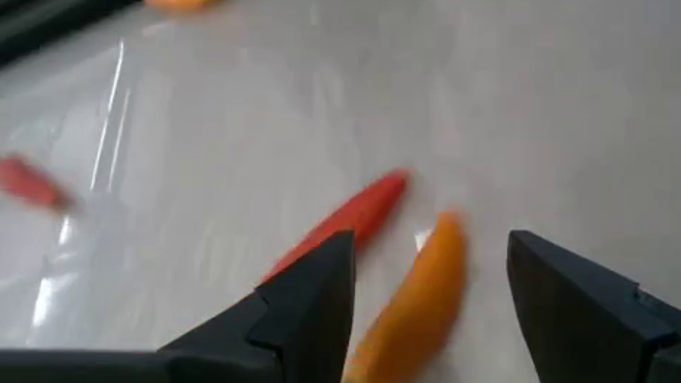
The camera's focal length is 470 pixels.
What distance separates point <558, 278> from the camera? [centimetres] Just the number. 7.9
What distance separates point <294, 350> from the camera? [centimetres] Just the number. 6.4
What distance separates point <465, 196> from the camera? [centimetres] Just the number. 12.7
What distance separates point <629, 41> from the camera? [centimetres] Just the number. 12.7
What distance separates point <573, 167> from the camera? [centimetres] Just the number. 11.7
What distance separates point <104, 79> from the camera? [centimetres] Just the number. 24.7
